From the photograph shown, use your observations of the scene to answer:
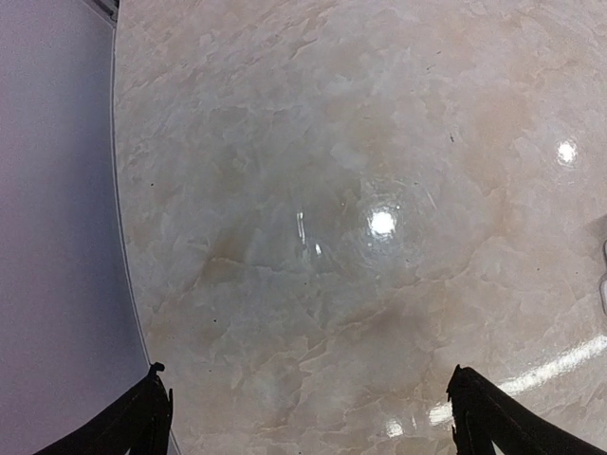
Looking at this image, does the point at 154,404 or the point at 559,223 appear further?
the point at 559,223

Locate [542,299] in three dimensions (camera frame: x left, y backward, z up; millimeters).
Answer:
(-154, -176, -46)

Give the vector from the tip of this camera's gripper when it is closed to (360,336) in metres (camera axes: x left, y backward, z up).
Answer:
(-0.034, -0.109, -0.019)

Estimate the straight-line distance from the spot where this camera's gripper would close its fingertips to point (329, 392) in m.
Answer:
0.124

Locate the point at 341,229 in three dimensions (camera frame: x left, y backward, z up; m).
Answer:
(-0.024, -0.217, -0.001)

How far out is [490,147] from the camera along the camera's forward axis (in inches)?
7.82

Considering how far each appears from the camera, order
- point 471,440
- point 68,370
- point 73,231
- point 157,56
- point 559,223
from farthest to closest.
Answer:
point 157,56
point 73,231
point 68,370
point 559,223
point 471,440

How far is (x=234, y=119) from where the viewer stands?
0.250 metres

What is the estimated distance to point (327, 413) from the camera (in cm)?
20.1

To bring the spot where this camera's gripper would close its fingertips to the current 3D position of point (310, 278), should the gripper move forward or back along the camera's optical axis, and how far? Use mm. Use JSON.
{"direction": "forward", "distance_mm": 123}

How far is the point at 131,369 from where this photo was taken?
26.2 centimetres

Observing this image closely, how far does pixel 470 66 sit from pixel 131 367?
382 millimetres

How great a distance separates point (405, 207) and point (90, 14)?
47.9cm

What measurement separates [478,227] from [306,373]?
5.78 inches

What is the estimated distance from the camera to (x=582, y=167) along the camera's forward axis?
0.585 feet

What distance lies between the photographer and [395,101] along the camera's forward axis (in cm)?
22.0

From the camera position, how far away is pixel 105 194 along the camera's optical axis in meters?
0.309

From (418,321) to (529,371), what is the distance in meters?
0.087

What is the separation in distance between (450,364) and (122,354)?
26.9cm

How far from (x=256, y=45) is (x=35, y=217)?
9.38 inches

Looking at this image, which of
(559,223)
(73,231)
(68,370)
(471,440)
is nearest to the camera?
(471,440)

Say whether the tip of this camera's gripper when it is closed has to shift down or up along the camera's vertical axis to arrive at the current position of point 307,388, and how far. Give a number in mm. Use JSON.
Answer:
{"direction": "down", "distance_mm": 56}

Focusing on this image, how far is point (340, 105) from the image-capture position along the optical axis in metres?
0.230

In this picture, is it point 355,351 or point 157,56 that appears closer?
point 355,351

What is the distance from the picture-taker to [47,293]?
20.8 cm

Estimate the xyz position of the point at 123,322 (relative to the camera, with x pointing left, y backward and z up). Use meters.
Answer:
(0.168, -0.272, -0.088)

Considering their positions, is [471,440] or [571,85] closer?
[471,440]
